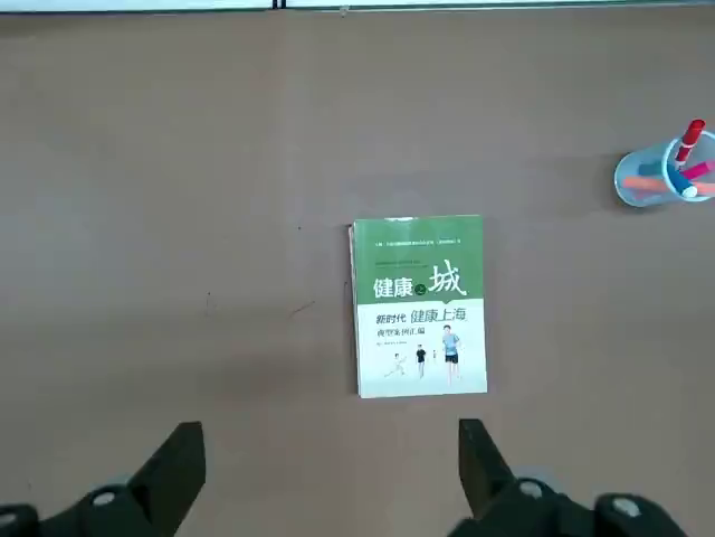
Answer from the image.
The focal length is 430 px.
1. Camera distance of the book?
(A) 125.0 cm
(B) 57.6 cm
(C) 271.2 cm
(B) 57.6 cm
2. Edge to edge, how wide is the book?
(A) 95.2 cm
(B) 54.0 cm
(C) 17.4 cm
(D) 30.6 cm
(C) 17.4 cm
